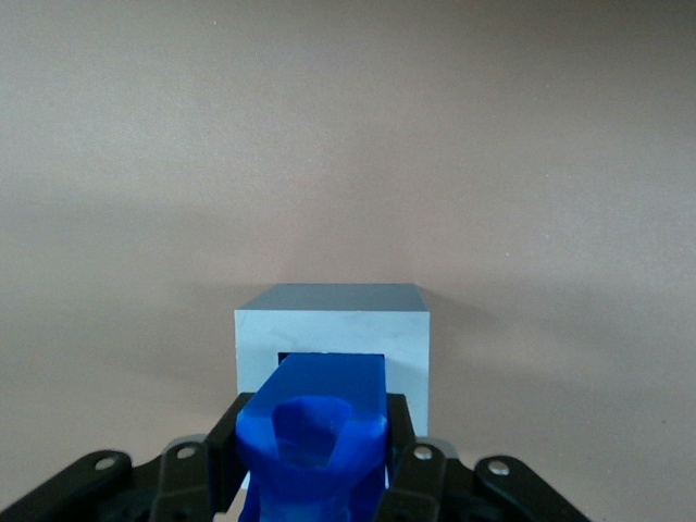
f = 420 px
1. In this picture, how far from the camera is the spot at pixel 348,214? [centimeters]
26.2 cm.
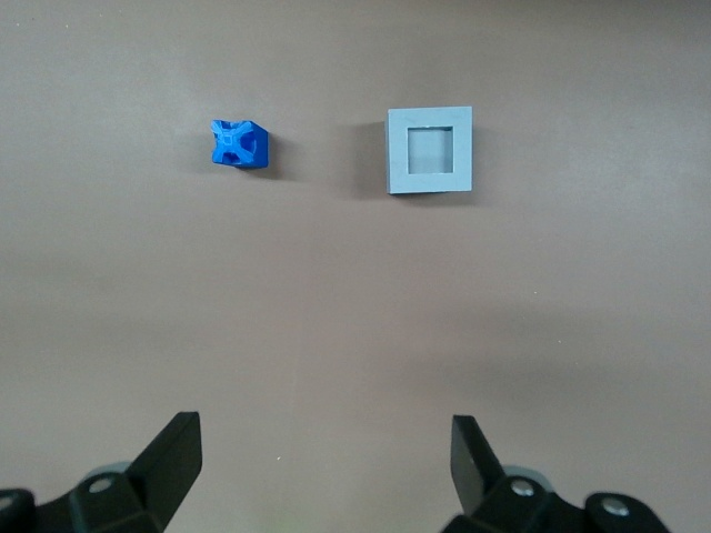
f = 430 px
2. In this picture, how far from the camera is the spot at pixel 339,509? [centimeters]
62.5 cm.
